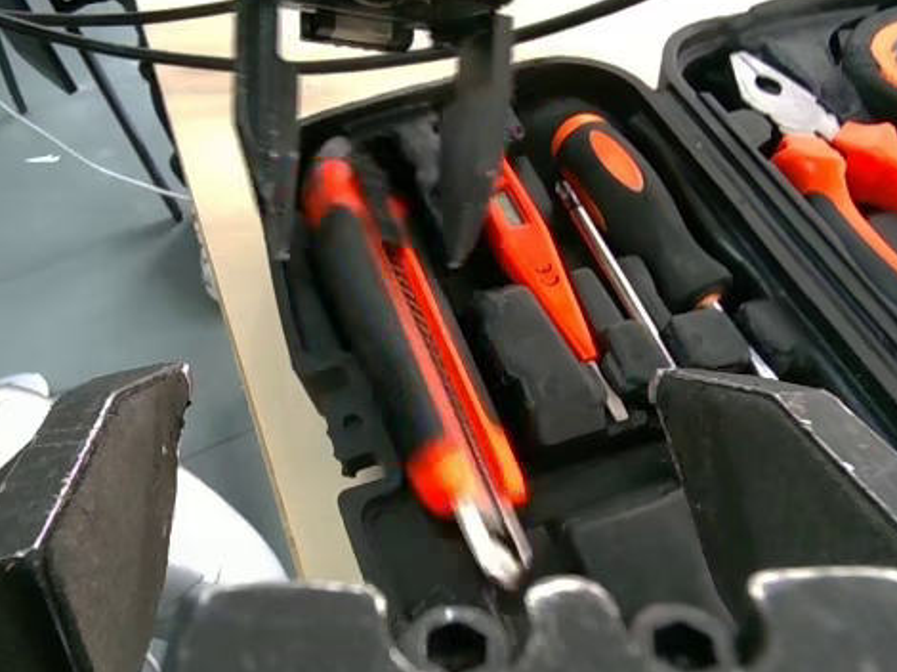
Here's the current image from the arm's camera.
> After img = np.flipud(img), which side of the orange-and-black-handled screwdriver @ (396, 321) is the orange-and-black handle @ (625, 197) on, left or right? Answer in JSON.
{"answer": "right"}
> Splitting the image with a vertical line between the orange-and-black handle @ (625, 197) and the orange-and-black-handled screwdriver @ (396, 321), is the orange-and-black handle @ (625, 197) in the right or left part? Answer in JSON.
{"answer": "right"}
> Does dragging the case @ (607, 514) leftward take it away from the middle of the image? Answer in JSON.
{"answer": "no"}
